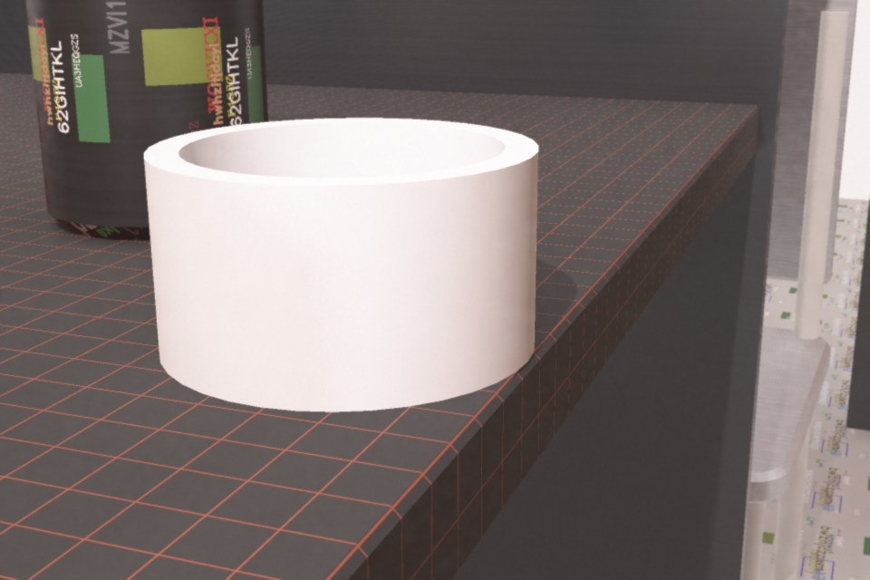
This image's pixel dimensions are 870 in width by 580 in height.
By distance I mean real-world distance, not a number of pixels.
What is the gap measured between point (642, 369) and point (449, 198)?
1.793 feet

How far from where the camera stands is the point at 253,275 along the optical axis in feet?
0.781

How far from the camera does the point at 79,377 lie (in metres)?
0.264

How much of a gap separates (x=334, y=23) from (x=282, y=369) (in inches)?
22.40

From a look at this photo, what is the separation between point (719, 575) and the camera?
78.3 centimetres

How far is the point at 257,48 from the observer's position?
39.1 centimetres

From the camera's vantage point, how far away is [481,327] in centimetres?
25.2

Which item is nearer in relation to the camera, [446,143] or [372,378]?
[372,378]

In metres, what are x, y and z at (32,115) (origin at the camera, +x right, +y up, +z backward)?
(-0.230, 0.100, -0.667)

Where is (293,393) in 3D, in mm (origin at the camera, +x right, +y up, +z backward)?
(-30, -22, -243)

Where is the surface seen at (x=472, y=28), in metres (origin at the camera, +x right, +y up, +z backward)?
(0.024, 0.166, -0.743)

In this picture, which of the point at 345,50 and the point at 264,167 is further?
the point at 345,50

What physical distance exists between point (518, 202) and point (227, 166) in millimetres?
83

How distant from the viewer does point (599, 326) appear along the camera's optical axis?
0.338m

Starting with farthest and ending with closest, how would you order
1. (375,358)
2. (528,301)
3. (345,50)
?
(345,50)
(528,301)
(375,358)

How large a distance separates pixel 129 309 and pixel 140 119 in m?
0.081

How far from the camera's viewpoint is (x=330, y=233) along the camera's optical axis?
0.233 meters

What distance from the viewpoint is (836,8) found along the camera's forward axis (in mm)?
1229

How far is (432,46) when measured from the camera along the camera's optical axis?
0.756 metres

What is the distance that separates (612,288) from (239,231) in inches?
5.75

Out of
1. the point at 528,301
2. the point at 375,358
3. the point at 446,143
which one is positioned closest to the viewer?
the point at 375,358

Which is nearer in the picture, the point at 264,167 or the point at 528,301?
the point at 528,301

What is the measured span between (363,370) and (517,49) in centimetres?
52.6
